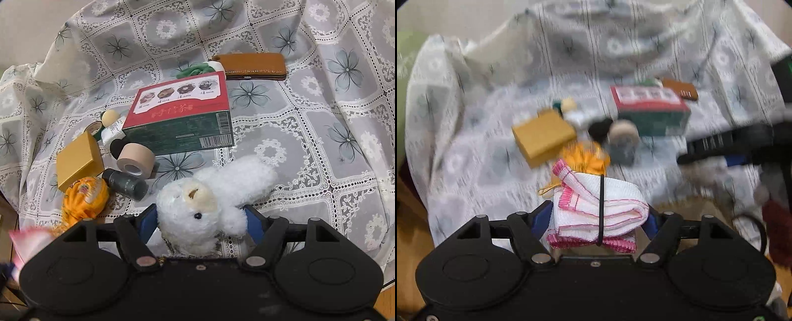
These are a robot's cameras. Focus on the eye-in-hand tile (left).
sensor-to-surface at (x=310, y=223) distance - 8 centimeters
the red-and-green carton at (x=183, y=115) observed depth - 21 centimeters
nearer the camera, the surface at (x=197, y=210) or the surface at (x=170, y=31) - the surface at (x=197, y=210)
measured depth of the surface at (x=154, y=9) - 29 centimeters
true distance the red-and-green carton at (x=183, y=115) to the surface at (x=154, y=9) - 29 centimeters
